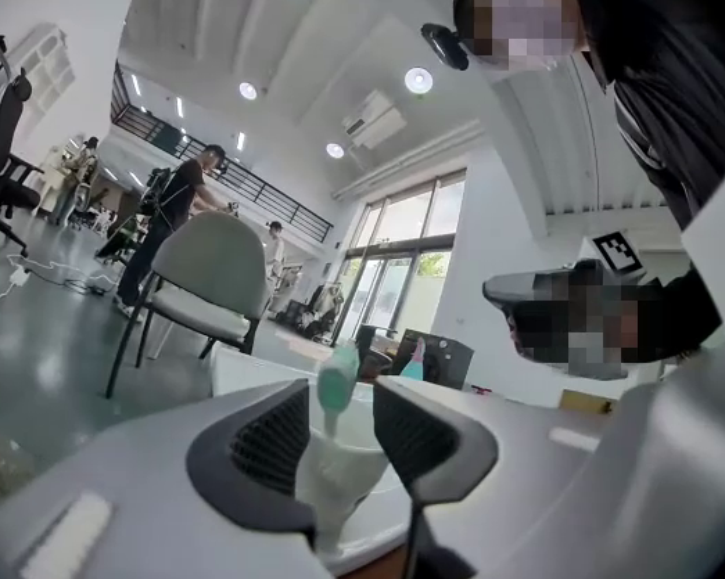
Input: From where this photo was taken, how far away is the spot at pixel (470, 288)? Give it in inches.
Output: 108.4in
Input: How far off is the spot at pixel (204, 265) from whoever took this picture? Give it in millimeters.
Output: 560mm
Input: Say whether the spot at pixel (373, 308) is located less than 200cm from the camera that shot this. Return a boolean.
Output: false
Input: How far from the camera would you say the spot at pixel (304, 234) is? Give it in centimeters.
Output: 637.0cm
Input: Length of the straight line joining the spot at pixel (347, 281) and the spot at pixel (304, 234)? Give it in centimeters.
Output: 219.9cm
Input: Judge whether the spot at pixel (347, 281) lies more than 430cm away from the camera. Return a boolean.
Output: true
